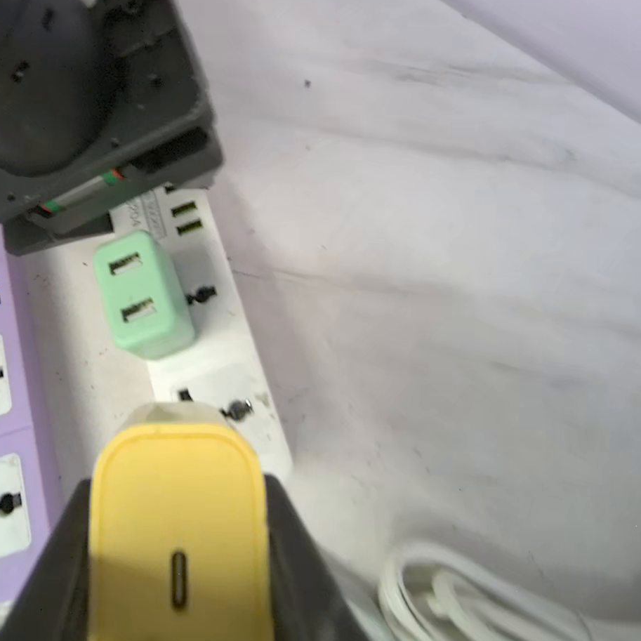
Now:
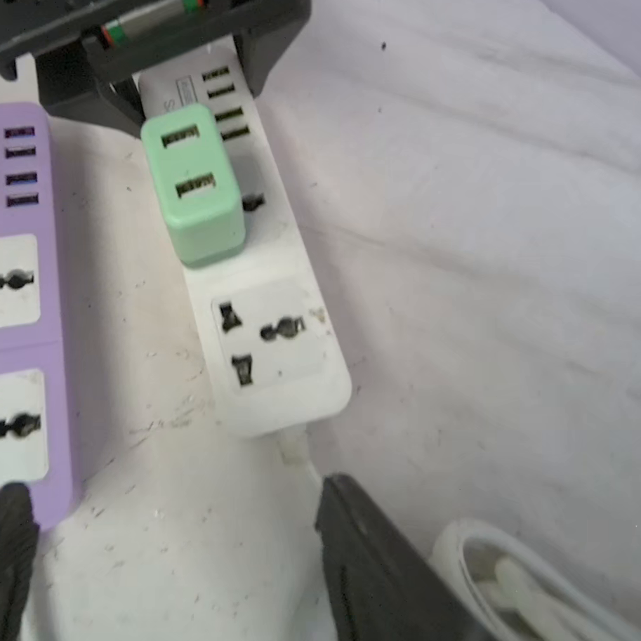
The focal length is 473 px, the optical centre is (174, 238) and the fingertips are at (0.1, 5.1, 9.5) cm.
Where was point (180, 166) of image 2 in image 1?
[124, 292]
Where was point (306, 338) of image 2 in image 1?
[253, 420]
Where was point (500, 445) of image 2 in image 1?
[434, 453]
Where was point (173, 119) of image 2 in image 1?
[118, 248]
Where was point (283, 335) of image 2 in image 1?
[233, 418]
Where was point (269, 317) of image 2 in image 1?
[220, 402]
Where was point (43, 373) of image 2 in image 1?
[20, 456]
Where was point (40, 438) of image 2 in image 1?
[22, 514]
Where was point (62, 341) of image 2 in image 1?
[33, 425]
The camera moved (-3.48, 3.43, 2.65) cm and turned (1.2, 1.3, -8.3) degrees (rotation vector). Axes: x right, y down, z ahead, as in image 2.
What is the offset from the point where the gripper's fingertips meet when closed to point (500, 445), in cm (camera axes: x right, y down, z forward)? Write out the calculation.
Match in image 1: (434, 453)
Lens distortion: small
Without the rotation = (434, 453) rotated by (-1.2, -1.3, 8.3) degrees = (389, 497)
Shift in x = 389 - 500 = -111 px
Pixels from centre = 389 - 174 = 215 px
Depth = (focal length * move right - pixels from centre * move ahead) / shift = (473 * (-3.48) - 215 * 2.65) / (-111) = (-1646.04 - 569.75) / (-111) = -2215.79 / (-111) = 20.0 cm
Right of the camera: about 13.8 cm
Down from the camera: about 8.2 cm
Offset = (right, down, depth) - fingertips = (13.8, 8.2, 20.0) - (0.1, 5.1, 9.5) = (13.7, 3.1, 10.5) cm
Between the fingers? no
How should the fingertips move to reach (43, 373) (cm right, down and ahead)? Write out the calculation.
Match in image 1: (20, 456)
Lens distortion: small, but non-square pixels can throw off triangulation
Depth by eye: about 16.9 cm
Right of the camera: about -4.7 cm
Down from the camera: about 4.5 cm
Offset = (right, down, depth) - fingertips = (-4.7, 4.5, 16.9) - (0.1, 5.1, 9.5) = (-4.8, -0.6, 7.4) cm
Between the fingers? no
